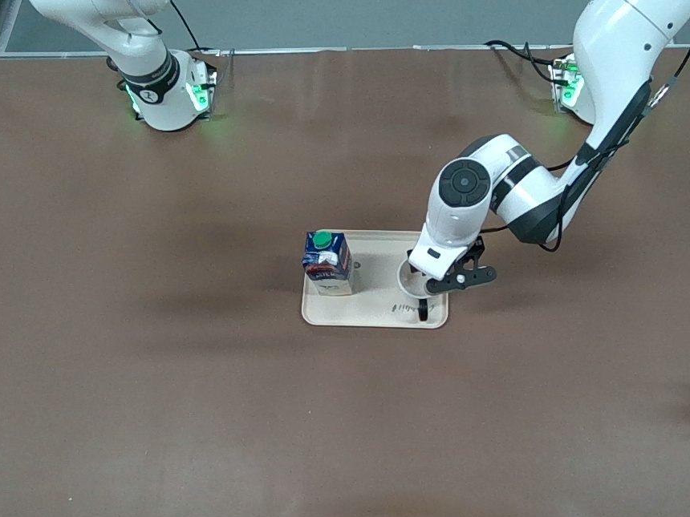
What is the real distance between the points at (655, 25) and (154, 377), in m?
1.029
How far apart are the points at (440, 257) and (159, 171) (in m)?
0.781
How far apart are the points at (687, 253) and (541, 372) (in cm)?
43.0
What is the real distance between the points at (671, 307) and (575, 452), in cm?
37.4
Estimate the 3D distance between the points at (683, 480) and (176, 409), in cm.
98.1
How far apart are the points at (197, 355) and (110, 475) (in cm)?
27.2
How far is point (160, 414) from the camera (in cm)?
104.8
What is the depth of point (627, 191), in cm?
120.3
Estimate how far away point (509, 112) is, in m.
1.286
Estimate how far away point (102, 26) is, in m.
1.012
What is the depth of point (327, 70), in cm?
132.5
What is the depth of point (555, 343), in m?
1.080
